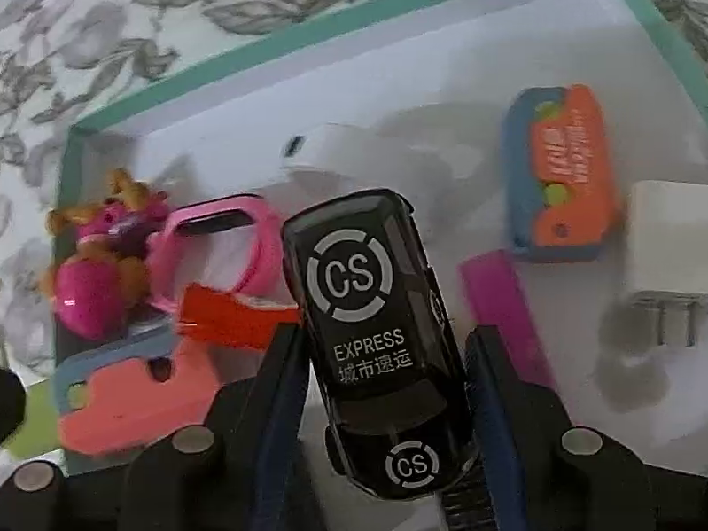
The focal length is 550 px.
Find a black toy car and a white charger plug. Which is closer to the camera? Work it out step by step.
Black toy car: pixel (380, 331), depth ≈ 10.7 cm
White charger plug: pixel (676, 251), depth ≈ 17.0 cm
Compare the depths: 10.7 < 17.0
Closer to the camera: black toy car
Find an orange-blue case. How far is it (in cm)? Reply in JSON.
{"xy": [566, 183], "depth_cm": 19.5}
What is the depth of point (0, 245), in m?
0.274
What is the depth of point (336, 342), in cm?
10.7
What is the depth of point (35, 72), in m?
0.335
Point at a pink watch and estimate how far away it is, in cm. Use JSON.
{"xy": [229, 242], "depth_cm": 23.8}
